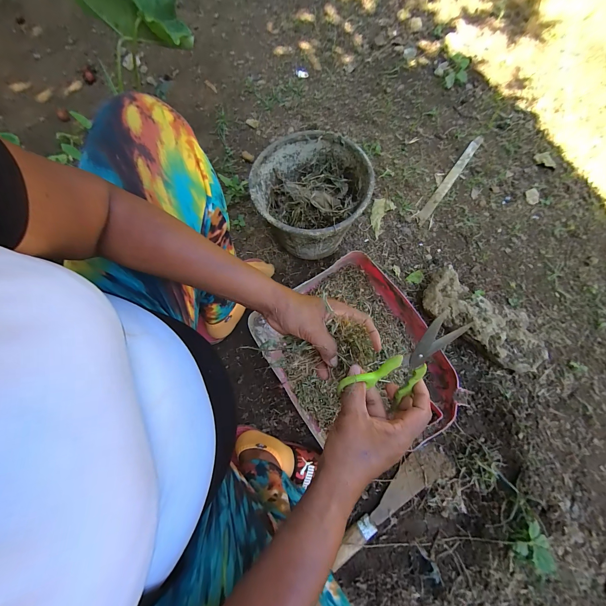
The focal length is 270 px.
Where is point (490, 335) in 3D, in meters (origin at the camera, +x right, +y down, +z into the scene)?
(0.438, 0.076, 0.625)

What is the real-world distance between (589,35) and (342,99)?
1.161 m

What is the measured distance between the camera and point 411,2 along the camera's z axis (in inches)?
48.87

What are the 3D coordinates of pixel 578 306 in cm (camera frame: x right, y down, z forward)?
(77.5, 1.1, 75.2)

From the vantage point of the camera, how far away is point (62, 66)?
1025 millimetres

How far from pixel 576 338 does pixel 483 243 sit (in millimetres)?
344

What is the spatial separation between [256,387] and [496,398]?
22.85 inches

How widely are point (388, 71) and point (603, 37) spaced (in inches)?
36.31

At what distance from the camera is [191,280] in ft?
1.075

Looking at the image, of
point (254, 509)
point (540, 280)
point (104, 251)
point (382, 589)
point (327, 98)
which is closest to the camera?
point (104, 251)

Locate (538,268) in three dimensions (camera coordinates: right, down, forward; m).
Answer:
(0.698, -0.103, 0.795)

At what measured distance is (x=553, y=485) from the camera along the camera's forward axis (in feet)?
1.921

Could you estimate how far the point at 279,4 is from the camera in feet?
3.722

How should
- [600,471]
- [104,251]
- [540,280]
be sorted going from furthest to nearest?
[540,280]
[600,471]
[104,251]

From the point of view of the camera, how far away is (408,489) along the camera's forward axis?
0.578 metres

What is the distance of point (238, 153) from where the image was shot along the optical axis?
894mm

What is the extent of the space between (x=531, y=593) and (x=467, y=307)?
58.7 centimetres

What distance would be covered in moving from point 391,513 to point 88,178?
752 mm

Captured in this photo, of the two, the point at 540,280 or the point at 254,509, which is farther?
the point at 540,280

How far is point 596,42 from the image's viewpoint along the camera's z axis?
112.8 centimetres

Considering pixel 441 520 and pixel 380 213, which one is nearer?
pixel 441 520

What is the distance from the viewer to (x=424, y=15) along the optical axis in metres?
1.221

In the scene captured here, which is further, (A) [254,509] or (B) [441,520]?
(B) [441,520]
